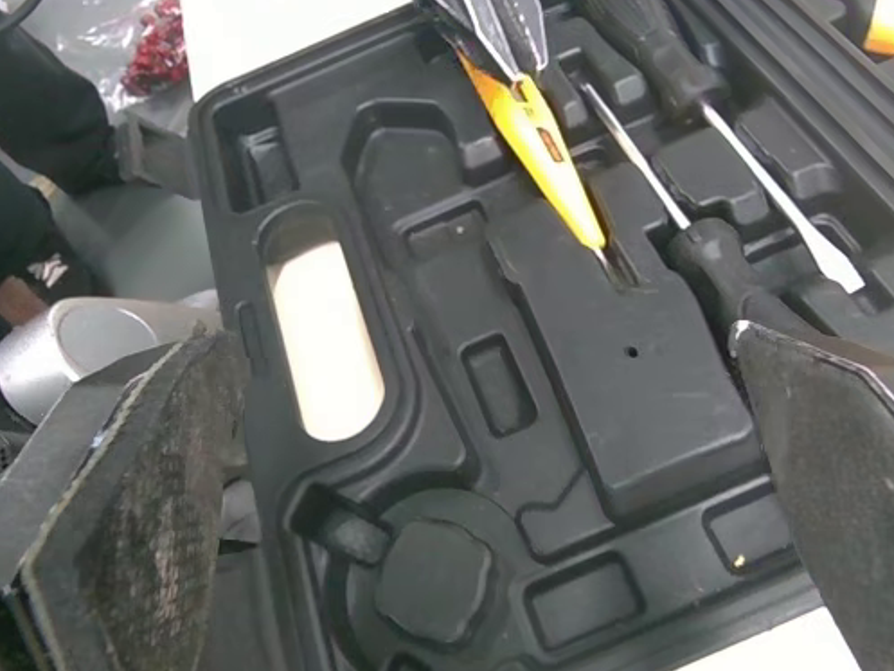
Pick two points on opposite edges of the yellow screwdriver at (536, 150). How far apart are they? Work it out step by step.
Real span ≈ 1.6 cm
Opposite edges: (520, 160), (562, 135)
Apparent span = √((562 - 520)² + (160 - 135)²) = 49 px
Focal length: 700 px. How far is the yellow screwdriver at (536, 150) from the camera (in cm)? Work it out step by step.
Distance = focal length · real span / apparent span = 700 · 1.6 / 49 = 22.9 cm
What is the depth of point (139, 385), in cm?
7.4
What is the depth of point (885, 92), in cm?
19.7
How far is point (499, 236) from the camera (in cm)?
21.0
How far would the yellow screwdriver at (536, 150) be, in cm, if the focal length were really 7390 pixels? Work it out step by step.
Distance = focal length · real span / apparent span = 7390 · 1.6 / 49 = 241.3 cm
